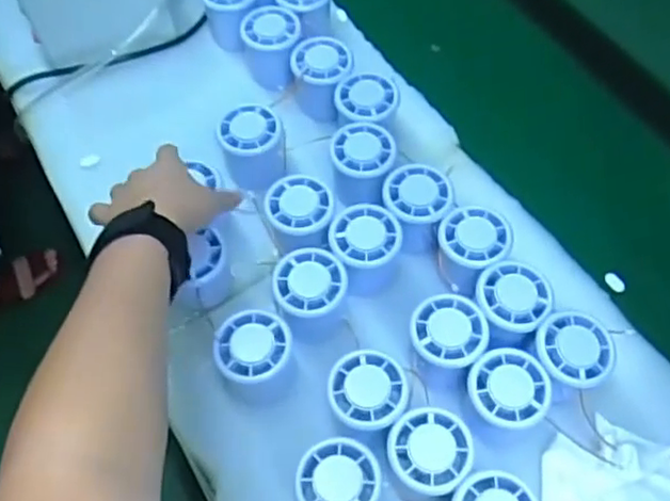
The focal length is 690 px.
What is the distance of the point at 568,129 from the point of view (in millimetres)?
699

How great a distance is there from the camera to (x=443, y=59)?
777mm

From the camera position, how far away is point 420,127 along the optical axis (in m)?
0.641

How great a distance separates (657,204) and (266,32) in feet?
1.296

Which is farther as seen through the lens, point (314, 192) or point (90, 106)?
point (90, 106)

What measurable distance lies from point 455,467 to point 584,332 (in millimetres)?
134

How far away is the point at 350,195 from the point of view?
603 mm

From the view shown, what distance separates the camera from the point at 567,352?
0.475 m

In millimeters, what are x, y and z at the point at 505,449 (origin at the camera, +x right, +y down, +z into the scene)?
(124, 145, 498)

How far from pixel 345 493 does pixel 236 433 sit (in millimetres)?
114

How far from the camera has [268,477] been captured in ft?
1.639

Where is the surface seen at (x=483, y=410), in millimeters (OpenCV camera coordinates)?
(101, 109, 463)

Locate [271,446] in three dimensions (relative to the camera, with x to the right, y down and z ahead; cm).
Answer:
(-4.7, 14.4, 50.9)

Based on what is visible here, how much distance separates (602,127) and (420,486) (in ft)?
1.348

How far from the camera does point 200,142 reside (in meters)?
0.648

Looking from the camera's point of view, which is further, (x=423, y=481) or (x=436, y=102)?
(x=436, y=102)

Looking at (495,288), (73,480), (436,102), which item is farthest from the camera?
(436,102)

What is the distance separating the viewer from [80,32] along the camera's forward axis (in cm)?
67.0

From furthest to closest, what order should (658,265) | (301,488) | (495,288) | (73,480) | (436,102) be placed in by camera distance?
(436,102) > (658,265) > (495,288) > (301,488) > (73,480)

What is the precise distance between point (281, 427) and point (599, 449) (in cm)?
23.0

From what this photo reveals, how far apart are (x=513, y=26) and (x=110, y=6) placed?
0.406 metres

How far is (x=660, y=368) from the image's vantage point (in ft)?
1.702
